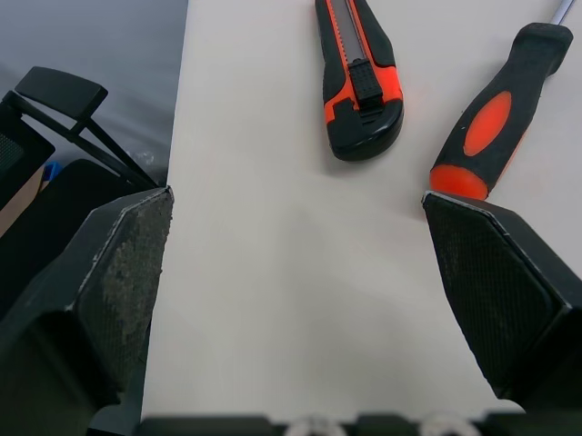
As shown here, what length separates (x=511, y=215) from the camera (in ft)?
0.236

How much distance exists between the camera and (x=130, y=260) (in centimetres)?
6.9

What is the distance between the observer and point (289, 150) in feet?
0.621

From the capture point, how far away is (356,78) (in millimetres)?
177

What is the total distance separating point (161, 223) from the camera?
9.0 centimetres

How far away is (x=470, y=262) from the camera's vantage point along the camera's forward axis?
0.076 m

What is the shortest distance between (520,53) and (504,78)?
1.8 cm

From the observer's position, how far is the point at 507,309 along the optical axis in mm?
65

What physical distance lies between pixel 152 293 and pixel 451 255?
0.070m

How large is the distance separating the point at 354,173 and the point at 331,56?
2.79 inches

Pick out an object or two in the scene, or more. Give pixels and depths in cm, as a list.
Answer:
- knife (359,82): 17.5 cm
- screwdriver handle (495,117): 14.0 cm

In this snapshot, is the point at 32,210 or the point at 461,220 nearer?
the point at 461,220

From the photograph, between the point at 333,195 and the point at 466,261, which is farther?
the point at 333,195

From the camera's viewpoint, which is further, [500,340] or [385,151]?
[385,151]

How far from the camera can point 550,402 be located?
0.192 feet

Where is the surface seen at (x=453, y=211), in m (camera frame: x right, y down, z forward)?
(0.039, -0.002, 0.085)

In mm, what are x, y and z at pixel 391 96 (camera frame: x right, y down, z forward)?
(47, -57, 166)

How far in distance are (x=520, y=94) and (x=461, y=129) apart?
1.08 inches
